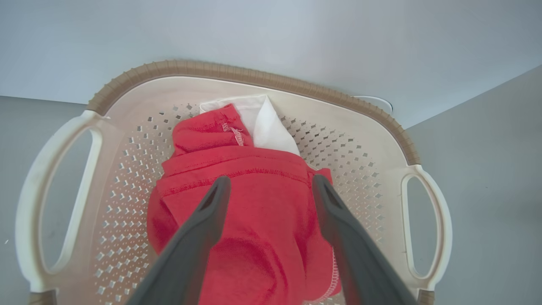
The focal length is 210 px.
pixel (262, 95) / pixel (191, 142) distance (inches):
3.9
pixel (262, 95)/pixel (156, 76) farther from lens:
pixel (262, 95)
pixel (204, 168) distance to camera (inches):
8.5
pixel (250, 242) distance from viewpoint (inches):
7.0
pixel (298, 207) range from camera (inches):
8.2
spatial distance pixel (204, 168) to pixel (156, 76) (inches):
3.9
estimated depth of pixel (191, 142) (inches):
9.4
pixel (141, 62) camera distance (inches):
8.9
